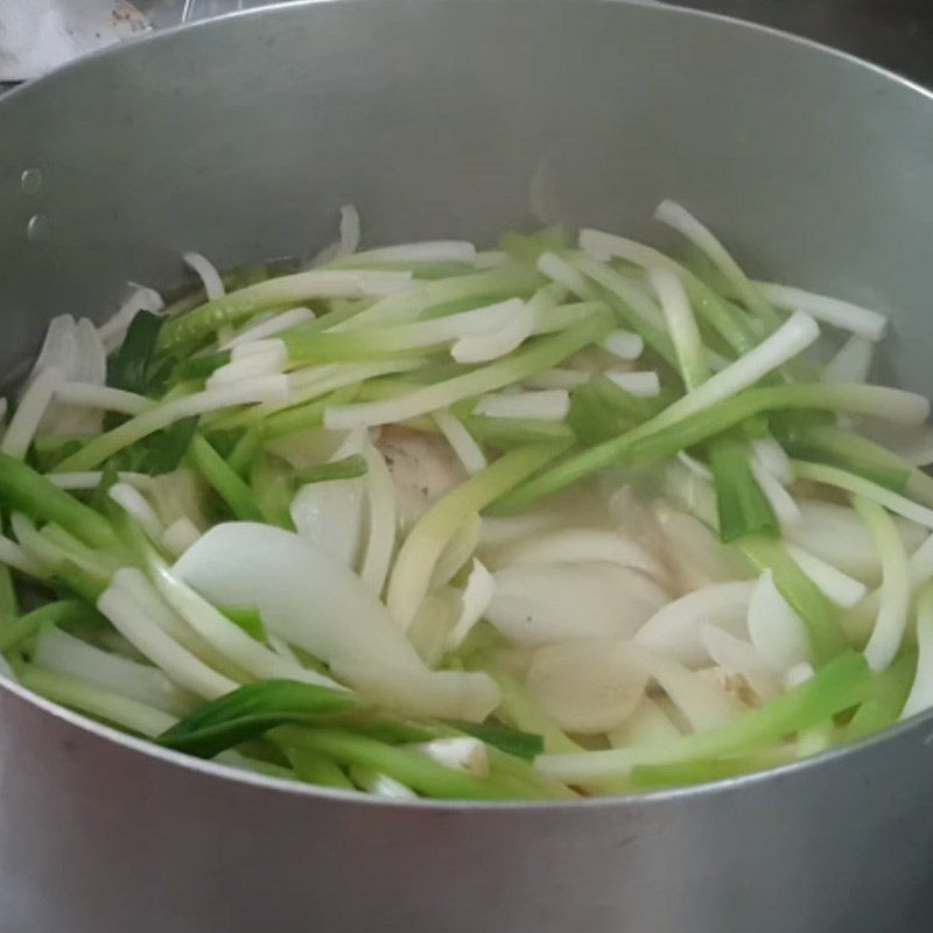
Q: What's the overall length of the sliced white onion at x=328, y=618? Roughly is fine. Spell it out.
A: eight centimetres
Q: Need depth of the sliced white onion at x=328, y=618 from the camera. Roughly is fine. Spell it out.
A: fifty-one centimetres
